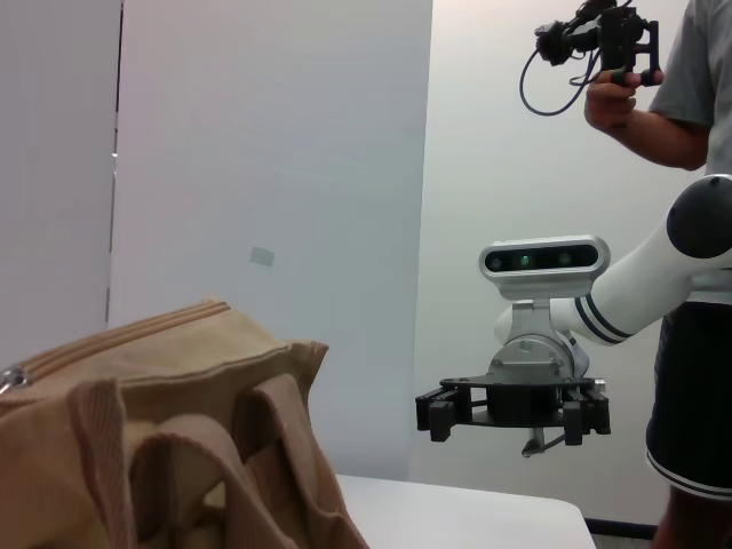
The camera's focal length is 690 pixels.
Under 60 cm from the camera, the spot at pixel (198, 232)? no
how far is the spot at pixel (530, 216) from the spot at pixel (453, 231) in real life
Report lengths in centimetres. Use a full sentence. The 3D distance between the spot at pixel (453, 231) and the spot at pixel (530, 216) comes to 26.6 cm.
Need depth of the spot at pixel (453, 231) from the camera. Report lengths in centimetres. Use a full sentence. The distance between the lens and the spot at pixel (453, 231) is 246.5 cm.
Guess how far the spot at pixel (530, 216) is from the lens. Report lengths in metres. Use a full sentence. The camera is separated from the spot at pixel (530, 216) by 2.420 m.
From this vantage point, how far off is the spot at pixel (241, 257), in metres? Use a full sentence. From where the picture was taken, the spot at pixel (241, 257) is about 0.940 m away.
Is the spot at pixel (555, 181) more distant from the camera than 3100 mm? no
